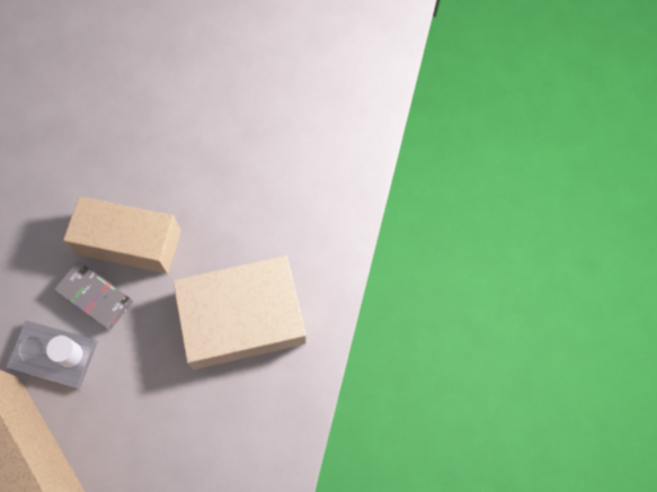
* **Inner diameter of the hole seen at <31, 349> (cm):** 3
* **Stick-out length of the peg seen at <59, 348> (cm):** 4
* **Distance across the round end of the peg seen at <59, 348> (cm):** 3
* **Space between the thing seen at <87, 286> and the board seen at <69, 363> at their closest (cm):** 2
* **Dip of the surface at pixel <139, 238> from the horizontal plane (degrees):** 0
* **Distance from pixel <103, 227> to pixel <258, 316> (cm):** 22
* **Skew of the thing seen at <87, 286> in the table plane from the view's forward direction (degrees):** 59
